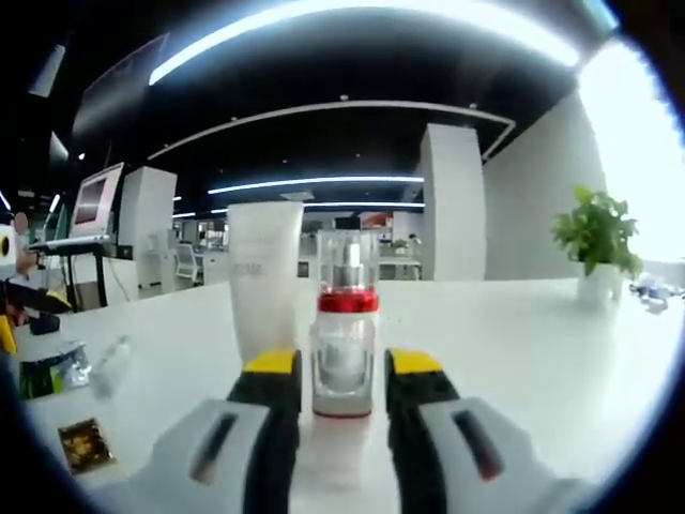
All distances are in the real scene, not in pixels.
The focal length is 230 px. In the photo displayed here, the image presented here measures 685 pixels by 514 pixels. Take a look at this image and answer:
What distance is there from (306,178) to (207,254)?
272.4 centimetres

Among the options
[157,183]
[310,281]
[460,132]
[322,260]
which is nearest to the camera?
[322,260]

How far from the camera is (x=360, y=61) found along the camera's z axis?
1648 mm

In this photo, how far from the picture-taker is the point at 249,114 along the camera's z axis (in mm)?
2488

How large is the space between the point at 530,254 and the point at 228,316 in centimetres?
304.9

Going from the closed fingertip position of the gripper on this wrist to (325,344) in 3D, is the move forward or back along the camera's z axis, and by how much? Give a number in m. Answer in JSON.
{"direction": "back", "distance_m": 0.028}

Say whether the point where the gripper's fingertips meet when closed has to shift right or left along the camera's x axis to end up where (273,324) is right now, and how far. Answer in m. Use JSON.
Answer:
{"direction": "left", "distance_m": 0.057}

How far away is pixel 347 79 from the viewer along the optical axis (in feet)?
6.374

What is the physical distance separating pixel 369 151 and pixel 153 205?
4.357m

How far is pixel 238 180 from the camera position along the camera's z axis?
447.0 cm

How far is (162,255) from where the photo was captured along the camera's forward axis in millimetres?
2864

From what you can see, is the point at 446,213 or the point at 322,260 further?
the point at 446,213

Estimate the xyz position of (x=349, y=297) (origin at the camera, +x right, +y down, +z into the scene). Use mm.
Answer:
(5, 24, 126)

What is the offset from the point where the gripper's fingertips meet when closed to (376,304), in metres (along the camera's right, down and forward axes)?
(0.009, -0.026, 0.000)

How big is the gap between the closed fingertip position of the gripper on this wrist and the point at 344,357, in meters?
0.035

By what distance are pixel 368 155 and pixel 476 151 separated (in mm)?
1994

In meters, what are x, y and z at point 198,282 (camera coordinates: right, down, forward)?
(-2.128, 0.421, 2.847)

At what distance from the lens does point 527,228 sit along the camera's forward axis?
212.5 centimetres

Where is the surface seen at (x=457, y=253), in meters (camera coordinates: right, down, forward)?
(1.389, -0.008, 2.440)

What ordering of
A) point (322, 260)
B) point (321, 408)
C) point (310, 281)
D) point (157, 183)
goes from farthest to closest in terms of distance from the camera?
point (157, 183) > point (310, 281) > point (322, 260) > point (321, 408)

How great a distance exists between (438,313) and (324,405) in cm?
46.9

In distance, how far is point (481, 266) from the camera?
2384 millimetres

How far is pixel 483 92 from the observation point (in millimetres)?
1719

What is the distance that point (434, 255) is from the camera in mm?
2544

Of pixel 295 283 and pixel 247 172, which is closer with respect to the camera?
pixel 295 283

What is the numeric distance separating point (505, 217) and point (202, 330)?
3.623 meters

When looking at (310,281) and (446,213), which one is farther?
(446,213)
